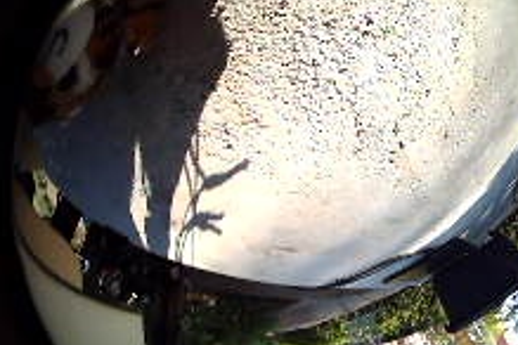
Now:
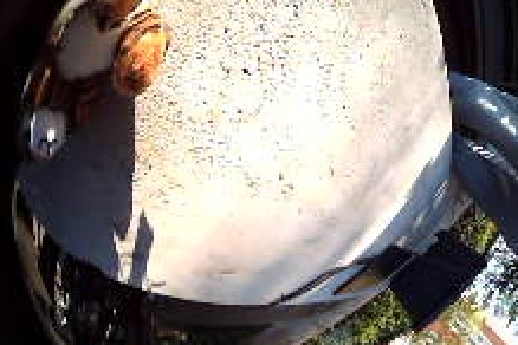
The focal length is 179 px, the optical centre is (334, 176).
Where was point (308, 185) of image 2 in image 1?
[418, 148]
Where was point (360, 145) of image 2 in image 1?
[476, 109]
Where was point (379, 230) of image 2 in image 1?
[455, 219]
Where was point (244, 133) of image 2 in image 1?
[369, 56]
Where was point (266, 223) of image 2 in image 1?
[357, 191]
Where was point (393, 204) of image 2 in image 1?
[477, 191]
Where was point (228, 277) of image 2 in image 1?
[287, 255]
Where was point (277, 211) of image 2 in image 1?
[376, 177]
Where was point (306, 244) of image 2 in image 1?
[387, 224]
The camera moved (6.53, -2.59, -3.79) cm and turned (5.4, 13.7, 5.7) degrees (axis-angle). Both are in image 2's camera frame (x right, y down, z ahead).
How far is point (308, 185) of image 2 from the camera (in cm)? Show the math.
Same point in image 1: (418, 148)
Lens distortion: too large to triangulate
Depth ≈ 20.4 cm
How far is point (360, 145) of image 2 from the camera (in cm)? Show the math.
Same point in image 1: (476, 109)
Lens distortion: too large to triangulate
Depth ≈ 21.4 cm
